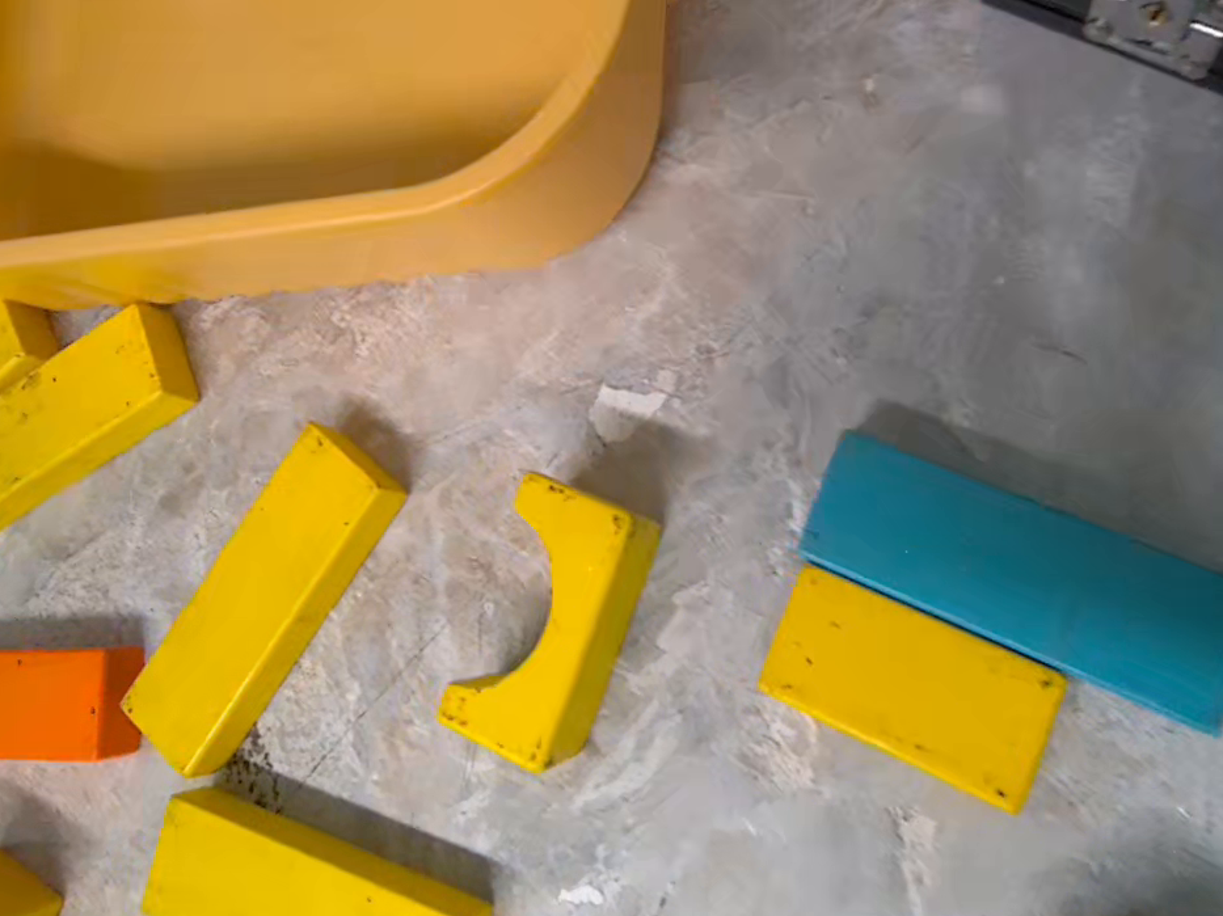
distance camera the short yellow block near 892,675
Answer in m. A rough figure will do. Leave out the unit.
0.19
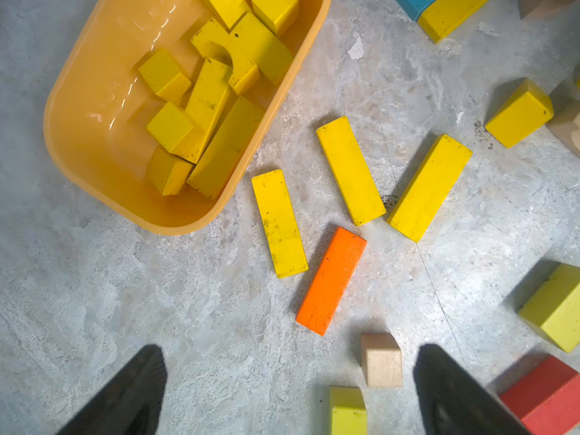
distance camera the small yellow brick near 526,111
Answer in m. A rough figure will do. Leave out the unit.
0.26
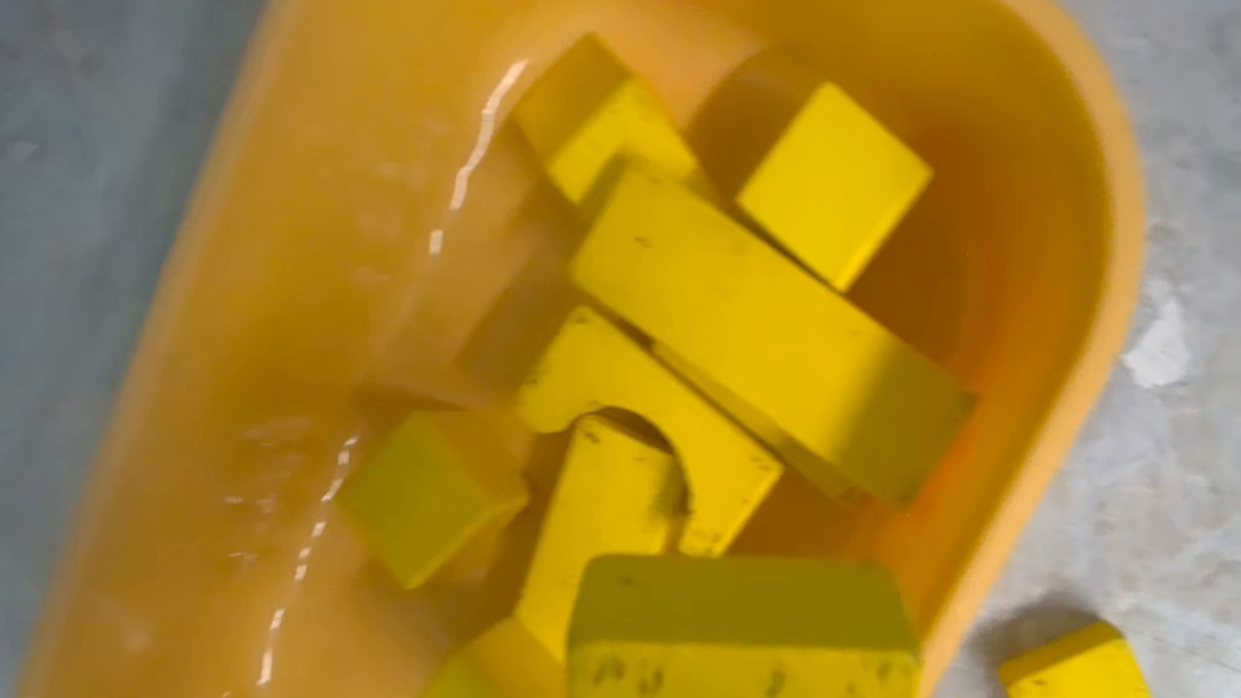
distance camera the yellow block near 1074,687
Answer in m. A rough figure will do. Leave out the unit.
0.19
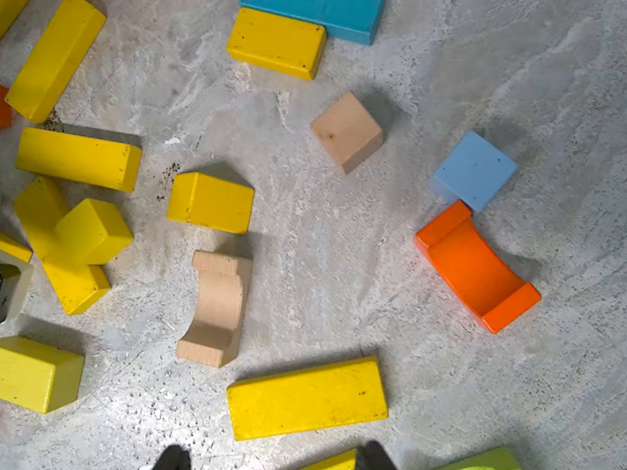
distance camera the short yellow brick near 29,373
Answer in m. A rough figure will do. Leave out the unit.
0.28
